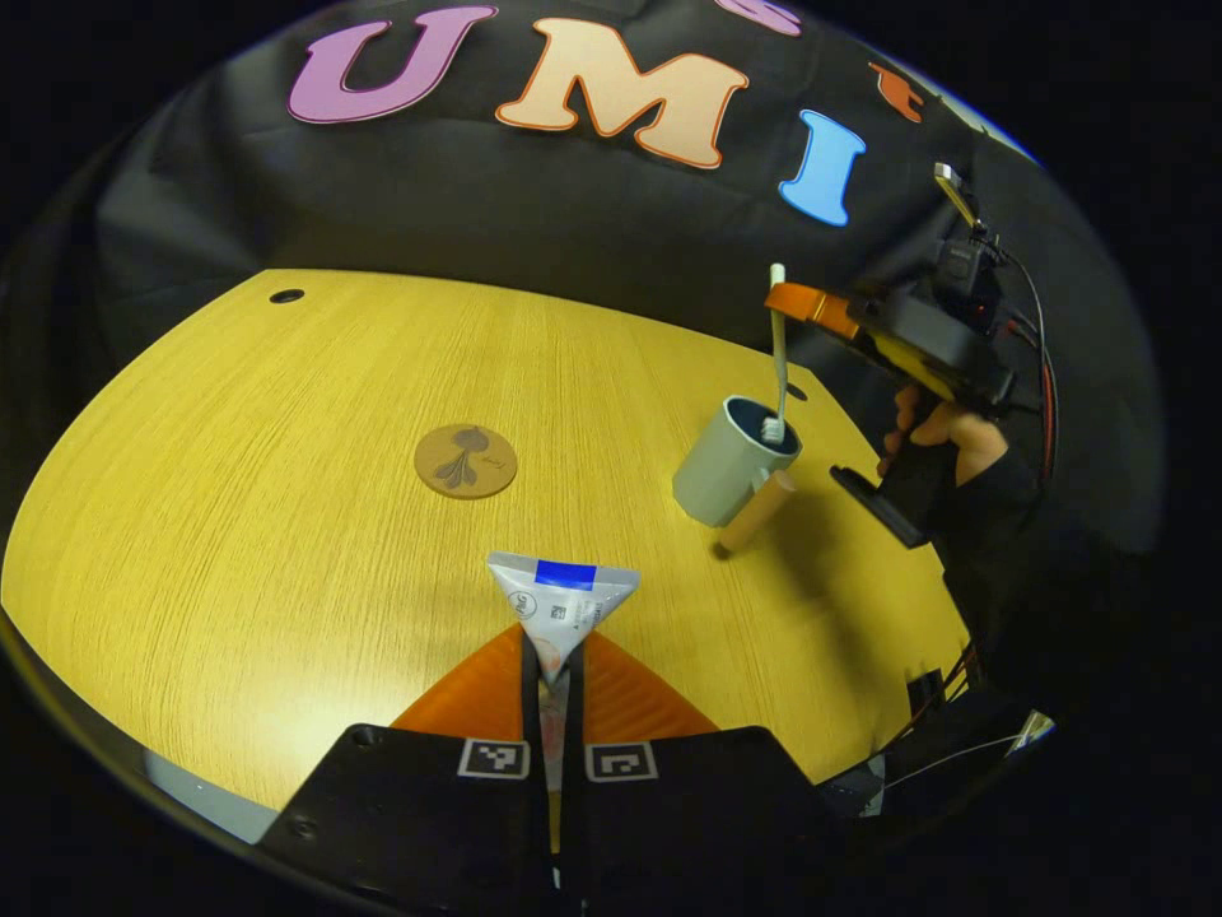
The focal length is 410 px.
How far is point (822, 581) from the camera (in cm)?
29.9
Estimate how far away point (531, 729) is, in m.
0.079
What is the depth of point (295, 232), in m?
0.446
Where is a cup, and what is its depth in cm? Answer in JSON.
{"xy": [732, 461], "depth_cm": 27.4}
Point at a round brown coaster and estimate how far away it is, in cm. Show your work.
Position in the image: (465, 460)
Endpoints: (414, 461), (517, 461)
Size in pixels = 517 - 414 = 103 px
True size: about 7.9 cm
Distance from the camera = focal length * true size / size in pixels = 410 * 7.9 / 103 = 31.4 cm
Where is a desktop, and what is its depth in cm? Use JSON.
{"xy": [253, 510], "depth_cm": 22.4}
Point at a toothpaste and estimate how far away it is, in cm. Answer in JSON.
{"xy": [560, 601], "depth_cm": 12.8}
